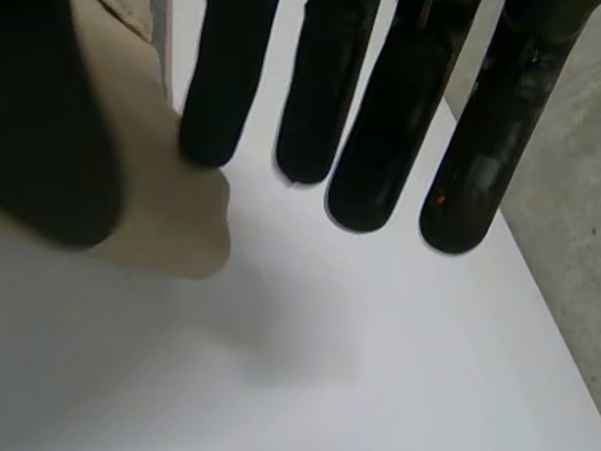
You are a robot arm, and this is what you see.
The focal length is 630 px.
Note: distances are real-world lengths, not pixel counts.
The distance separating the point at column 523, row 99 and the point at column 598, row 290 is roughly 429 mm.
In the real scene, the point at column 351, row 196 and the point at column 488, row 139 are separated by 29 mm, point to point.
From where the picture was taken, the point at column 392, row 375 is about 233 mm away.
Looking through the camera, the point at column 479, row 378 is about 304 mm away.
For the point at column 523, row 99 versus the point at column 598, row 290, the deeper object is the point at column 598, row 290.
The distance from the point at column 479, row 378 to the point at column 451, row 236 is 203 mm.
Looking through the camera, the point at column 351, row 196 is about 130 mm away.
